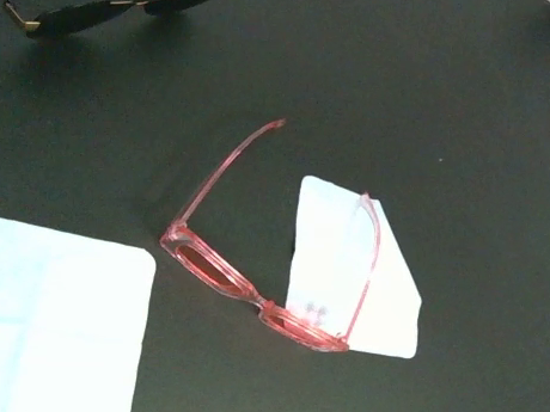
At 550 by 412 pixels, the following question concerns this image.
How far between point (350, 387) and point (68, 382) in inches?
7.92

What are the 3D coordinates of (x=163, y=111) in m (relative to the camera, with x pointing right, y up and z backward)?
(-0.075, 0.065, -0.381)

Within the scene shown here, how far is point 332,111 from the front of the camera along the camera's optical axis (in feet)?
1.528

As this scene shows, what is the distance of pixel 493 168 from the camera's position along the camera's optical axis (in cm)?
58.1

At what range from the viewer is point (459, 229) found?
0.520m

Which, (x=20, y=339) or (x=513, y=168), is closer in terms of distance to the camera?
(x=20, y=339)

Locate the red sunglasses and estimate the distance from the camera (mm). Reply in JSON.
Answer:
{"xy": [255, 301], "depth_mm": 348}

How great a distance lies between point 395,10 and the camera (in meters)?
0.556

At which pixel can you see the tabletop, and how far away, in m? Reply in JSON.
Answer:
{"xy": [393, 56], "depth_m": 0.533}

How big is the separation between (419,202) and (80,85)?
30.5 cm

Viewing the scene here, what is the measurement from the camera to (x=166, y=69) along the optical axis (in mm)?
392

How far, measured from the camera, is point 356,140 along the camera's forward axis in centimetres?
47.3

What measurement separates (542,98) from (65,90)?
0.617 meters

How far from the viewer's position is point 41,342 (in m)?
0.305

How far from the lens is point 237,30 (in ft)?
1.423

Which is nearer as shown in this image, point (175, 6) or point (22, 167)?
point (22, 167)

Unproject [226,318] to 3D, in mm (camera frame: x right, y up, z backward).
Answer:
(-31, -77, -363)

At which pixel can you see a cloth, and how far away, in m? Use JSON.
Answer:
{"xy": [393, 311], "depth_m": 0.443}

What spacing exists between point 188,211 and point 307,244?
11.6cm

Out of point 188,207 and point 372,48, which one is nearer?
point 188,207
